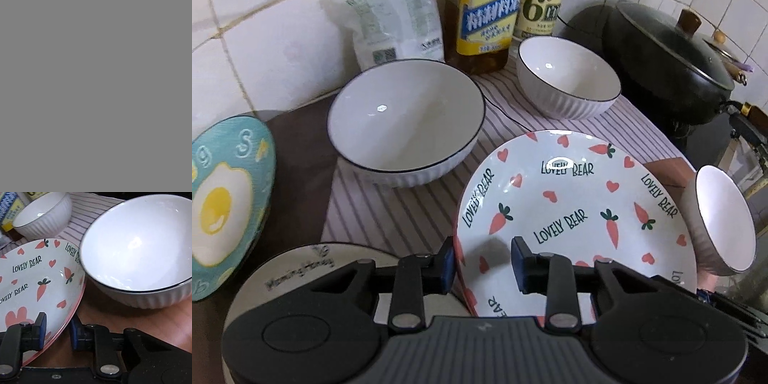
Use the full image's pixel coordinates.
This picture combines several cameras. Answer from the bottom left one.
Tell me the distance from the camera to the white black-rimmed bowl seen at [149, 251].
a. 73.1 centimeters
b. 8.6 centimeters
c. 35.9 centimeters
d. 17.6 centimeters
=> d
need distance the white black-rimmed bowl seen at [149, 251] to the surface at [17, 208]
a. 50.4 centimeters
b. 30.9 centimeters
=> b
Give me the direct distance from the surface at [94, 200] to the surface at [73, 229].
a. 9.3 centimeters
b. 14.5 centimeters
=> a
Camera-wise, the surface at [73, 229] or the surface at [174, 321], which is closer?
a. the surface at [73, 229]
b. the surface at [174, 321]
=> b
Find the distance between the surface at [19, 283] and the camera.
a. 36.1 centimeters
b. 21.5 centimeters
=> b
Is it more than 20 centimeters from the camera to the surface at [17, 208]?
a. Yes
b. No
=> a
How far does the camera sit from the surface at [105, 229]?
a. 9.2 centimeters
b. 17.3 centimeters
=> b
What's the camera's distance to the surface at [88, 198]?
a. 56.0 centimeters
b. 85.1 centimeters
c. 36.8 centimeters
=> c
